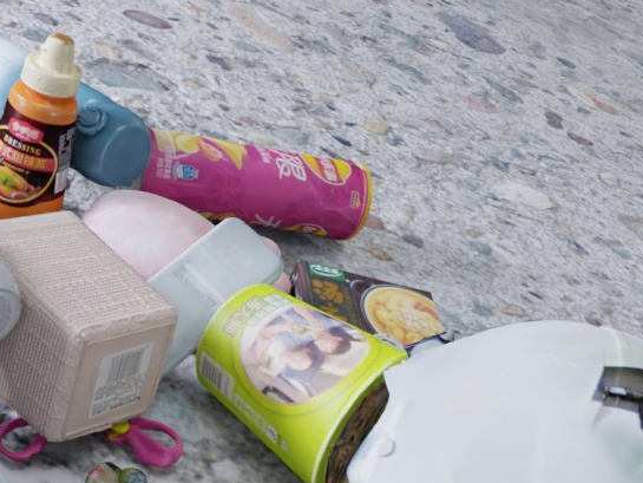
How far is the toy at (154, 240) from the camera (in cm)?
80.4
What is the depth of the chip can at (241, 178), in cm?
91.1
